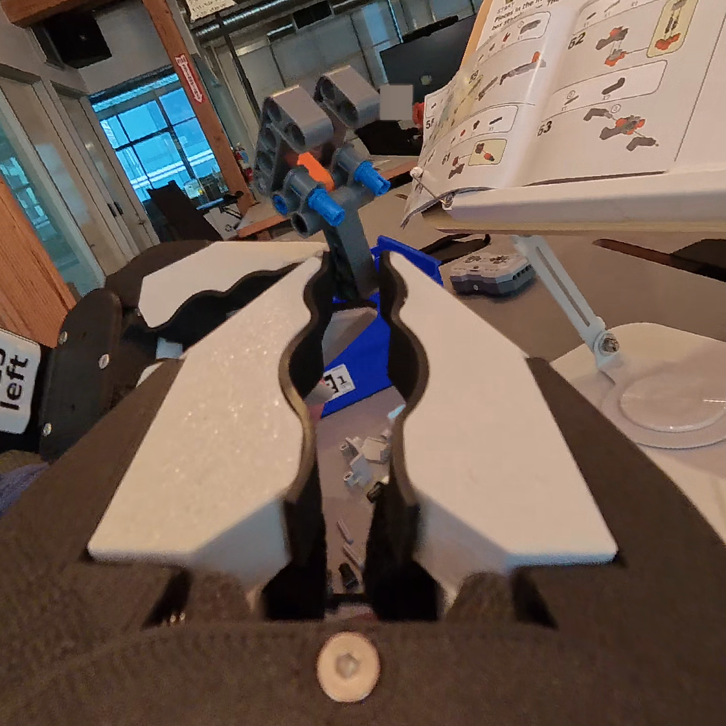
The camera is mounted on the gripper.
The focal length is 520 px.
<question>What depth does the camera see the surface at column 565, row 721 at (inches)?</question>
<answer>Estimated at 2.0 in.</answer>
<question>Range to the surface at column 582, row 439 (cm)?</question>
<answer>Estimated at 8.1 cm.</answer>
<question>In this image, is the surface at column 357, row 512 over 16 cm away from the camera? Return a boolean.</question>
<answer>True</answer>
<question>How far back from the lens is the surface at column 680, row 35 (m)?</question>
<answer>Maybe 0.237 m.</answer>
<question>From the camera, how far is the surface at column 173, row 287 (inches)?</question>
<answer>The depth is 7.4 in.</answer>
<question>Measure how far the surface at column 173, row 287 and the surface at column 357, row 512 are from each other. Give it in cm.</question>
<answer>The distance is about 24.8 cm.</answer>
